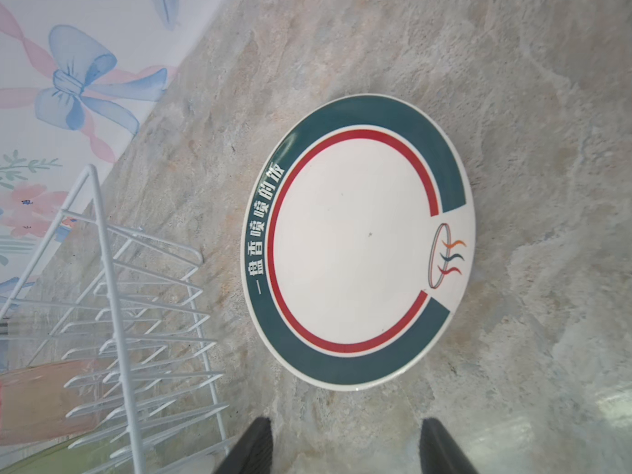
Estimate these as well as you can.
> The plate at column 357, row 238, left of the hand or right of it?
right
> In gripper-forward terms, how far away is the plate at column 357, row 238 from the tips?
around 0.138 m
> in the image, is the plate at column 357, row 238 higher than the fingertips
yes
